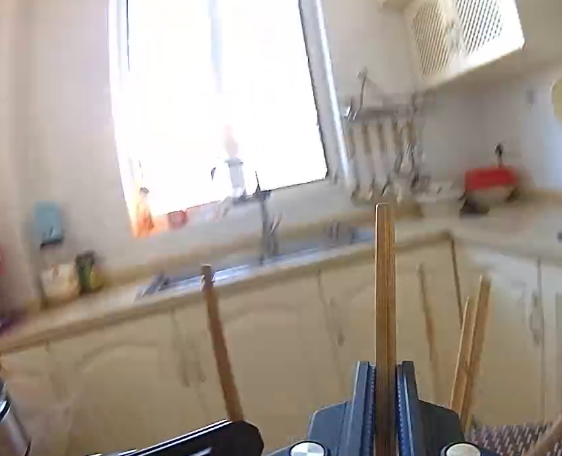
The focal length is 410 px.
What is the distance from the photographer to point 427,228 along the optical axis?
130.0 cm

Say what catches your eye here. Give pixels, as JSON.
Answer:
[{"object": "sink", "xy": [255, 261]}]

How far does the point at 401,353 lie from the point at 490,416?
1.290 feet

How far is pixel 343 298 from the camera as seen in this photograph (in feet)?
3.84

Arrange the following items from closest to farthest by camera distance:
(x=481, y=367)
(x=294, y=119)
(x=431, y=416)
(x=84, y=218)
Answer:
1. (x=431, y=416)
2. (x=481, y=367)
3. (x=84, y=218)
4. (x=294, y=119)

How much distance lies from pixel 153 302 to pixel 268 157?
915 millimetres

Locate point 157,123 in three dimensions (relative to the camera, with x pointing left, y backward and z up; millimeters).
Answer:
(562, -1736, 459)

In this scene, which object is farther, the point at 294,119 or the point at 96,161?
the point at 294,119

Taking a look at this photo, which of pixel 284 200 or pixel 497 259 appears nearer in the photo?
pixel 497 259

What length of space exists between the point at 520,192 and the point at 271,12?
1.42m

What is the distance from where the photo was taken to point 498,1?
105.8 centimetres

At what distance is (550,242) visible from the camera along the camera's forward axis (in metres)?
0.78

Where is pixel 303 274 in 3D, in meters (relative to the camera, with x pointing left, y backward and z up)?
(-0.061, -1.153, -0.128)

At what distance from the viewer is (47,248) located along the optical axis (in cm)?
150.3

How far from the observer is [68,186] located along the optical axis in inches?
62.42

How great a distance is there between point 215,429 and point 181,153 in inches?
67.52

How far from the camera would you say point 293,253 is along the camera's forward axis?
1.46m

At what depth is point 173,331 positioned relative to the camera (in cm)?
111.7
